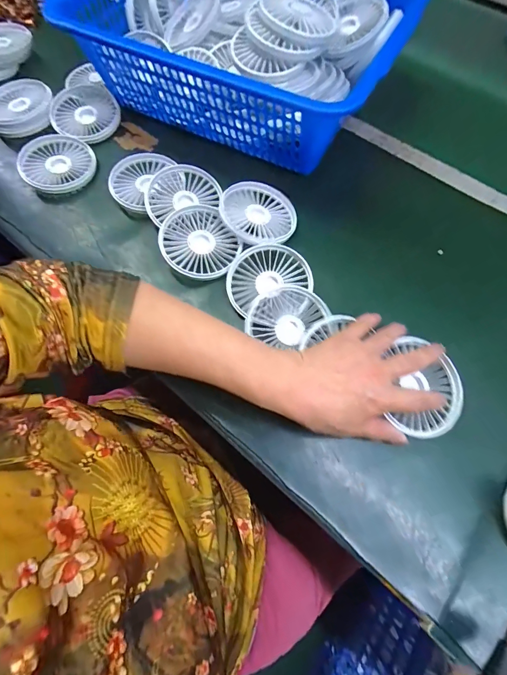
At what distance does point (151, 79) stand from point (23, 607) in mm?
506

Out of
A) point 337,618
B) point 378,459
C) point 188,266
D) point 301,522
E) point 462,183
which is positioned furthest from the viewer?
point 337,618

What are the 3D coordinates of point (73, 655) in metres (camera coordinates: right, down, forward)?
(-0.084, 0.149, 0.156)

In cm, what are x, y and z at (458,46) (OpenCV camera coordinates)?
(35.2, -50.0, 57.2)

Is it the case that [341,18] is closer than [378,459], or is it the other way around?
[378,459]

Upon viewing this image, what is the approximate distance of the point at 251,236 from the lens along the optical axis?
0.368m

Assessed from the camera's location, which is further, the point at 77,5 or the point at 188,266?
the point at 77,5

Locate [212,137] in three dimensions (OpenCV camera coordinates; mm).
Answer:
(-54, -266, 443)

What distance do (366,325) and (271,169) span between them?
0.855ft

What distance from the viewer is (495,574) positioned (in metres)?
0.265

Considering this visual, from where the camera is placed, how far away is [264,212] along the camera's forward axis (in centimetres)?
39.4

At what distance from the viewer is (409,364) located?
0.936 feet

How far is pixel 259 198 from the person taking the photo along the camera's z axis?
404 millimetres

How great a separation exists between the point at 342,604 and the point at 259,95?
104.1cm

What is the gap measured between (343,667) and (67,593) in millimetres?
832

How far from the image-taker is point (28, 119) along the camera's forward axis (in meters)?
0.434

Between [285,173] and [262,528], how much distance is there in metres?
0.460

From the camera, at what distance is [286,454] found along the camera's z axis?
33.1 centimetres

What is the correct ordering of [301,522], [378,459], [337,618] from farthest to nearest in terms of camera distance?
[337,618] > [301,522] > [378,459]

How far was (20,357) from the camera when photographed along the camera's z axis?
0.224 metres

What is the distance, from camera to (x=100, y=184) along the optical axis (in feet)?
1.356

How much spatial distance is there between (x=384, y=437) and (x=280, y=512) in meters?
0.335

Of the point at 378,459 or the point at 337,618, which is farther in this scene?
the point at 337,618
